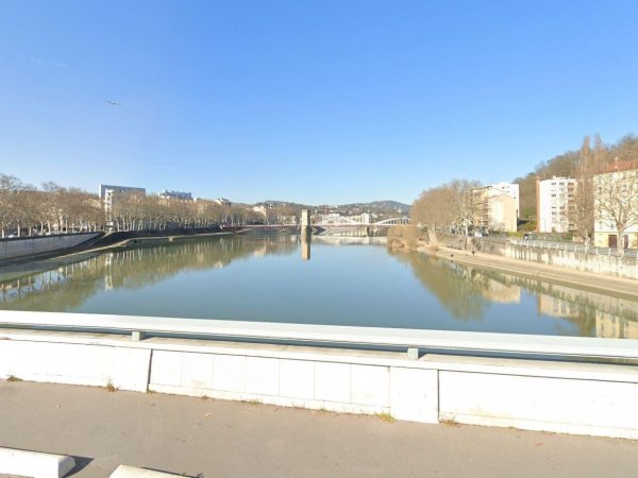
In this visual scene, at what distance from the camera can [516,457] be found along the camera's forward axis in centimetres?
292

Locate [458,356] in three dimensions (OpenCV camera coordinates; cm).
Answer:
(138, 116, 375)

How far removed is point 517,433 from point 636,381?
3.61ft

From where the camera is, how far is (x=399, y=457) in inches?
116

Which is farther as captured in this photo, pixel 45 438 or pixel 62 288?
pixel 62 288

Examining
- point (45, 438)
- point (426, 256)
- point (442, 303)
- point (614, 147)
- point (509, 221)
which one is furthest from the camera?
point (509, 221)

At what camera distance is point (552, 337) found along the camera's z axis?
370cm

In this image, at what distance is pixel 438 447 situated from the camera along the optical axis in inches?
120

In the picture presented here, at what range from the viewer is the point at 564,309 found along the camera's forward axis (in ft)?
68.9

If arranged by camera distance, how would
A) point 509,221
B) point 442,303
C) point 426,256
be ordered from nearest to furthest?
1. point 442,303
2. point 426,256
3. point 509,221

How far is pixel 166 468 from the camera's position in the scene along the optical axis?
286cm

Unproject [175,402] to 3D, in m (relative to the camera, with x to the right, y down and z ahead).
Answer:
(-1.46, 1.67, 3.88)

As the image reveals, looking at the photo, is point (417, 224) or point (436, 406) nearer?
point (436, 406)

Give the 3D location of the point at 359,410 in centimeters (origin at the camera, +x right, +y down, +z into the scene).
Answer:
(39, 164, 362)

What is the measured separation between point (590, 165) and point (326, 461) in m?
37.1

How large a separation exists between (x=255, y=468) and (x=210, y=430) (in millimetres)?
728

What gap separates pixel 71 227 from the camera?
6309cm

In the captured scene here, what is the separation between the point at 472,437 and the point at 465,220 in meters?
53.4

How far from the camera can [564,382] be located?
336 cm

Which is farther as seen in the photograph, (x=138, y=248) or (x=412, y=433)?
(x=138, y=248)

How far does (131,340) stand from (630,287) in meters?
27.7

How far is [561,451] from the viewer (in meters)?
2.98

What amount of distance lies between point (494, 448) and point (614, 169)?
35.6 meters
